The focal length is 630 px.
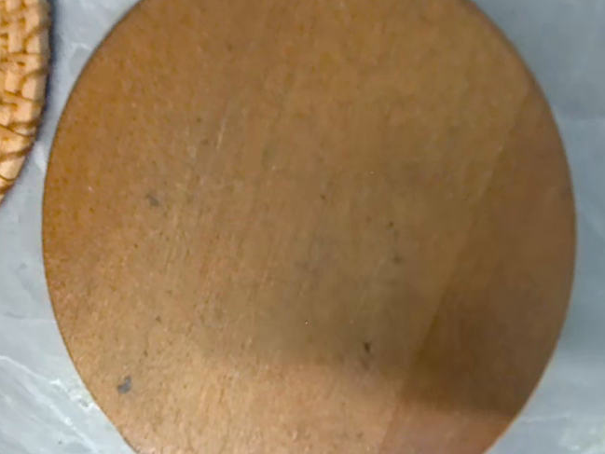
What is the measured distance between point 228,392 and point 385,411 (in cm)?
3.3

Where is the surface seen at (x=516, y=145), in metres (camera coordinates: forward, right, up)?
(0.117, 0.037, 0.013)

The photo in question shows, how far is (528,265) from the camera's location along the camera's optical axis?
119mm

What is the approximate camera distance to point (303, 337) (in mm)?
129

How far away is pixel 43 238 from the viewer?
0.14 metres

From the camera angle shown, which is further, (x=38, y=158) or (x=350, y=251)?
(x=38, y=158)

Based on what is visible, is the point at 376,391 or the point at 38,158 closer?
the point at 376,391

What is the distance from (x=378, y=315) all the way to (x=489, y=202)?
2.9 centimetres

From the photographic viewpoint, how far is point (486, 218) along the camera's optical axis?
119mm

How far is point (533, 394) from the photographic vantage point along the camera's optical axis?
131mm

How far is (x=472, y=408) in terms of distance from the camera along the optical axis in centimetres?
12.3

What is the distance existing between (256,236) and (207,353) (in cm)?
2.7

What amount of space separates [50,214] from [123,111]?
0.03 metres

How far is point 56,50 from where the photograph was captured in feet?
0.48

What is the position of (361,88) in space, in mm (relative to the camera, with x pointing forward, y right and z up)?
(121, 10, 24)

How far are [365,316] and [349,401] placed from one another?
0.67 inches

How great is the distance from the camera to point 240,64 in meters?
0.12

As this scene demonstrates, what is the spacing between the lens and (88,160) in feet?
0.44

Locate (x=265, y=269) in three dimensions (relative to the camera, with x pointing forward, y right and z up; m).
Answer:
(0.129, -0.008, -0.008)
